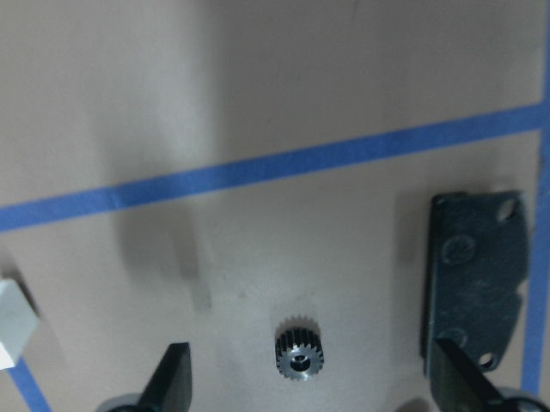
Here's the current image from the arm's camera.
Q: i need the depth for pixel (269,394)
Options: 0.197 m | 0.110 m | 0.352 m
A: 0.197 m
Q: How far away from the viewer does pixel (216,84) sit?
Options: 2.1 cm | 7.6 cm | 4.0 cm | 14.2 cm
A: 14.2 cm
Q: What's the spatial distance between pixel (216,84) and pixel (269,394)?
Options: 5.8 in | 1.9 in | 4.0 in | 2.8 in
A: 5.8 in
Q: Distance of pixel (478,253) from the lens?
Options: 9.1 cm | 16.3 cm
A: 16.3 cm
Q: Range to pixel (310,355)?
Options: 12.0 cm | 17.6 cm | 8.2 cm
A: 17.6 cm
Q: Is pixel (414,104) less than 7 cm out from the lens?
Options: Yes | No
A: No
